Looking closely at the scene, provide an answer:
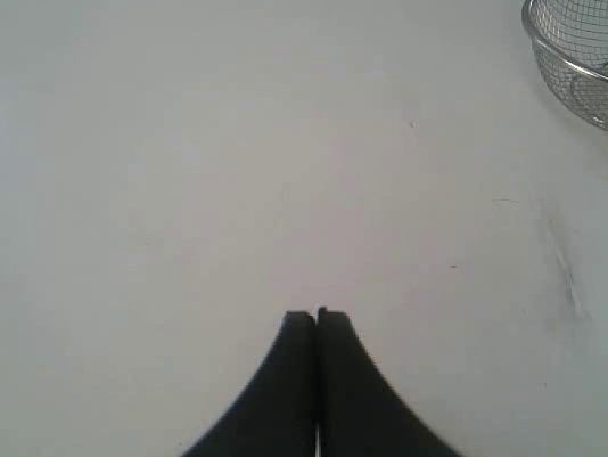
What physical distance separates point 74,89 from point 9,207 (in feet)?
0.466

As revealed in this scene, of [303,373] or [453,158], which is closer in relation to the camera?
[303,373]

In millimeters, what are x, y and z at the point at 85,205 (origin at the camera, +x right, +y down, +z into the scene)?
(-132, -14, 342)

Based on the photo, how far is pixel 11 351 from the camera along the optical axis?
0.267 metres

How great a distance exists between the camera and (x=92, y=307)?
28.6cm

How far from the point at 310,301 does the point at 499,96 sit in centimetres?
25.4

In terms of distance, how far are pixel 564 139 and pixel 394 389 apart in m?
0.242

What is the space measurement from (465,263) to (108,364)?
0.188m

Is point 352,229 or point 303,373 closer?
point 303,373

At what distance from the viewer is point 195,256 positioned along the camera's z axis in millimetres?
311

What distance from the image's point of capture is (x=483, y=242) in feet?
1.052

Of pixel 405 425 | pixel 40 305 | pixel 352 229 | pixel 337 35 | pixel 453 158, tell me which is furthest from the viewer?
pixel 337 35

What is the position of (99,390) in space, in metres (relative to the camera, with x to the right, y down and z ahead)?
(-0.090, 0.071, 0.253)

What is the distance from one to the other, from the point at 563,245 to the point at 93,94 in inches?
13.86

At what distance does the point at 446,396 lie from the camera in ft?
0.823

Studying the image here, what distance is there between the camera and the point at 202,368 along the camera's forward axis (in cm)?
26.1

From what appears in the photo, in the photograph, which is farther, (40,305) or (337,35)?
(337,35)

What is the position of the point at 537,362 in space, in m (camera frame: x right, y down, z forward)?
(0.108, 0.062, 0.264)

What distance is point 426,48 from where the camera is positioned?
49.6 cm

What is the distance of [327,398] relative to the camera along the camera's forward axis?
0.291ft

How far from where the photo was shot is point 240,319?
0.280m

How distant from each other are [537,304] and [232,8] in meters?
0.427

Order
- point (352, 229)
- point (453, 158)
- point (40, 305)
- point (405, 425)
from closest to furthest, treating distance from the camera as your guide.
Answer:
point (405, 425), point (40, 305), point (352, 229), point (453, 158)
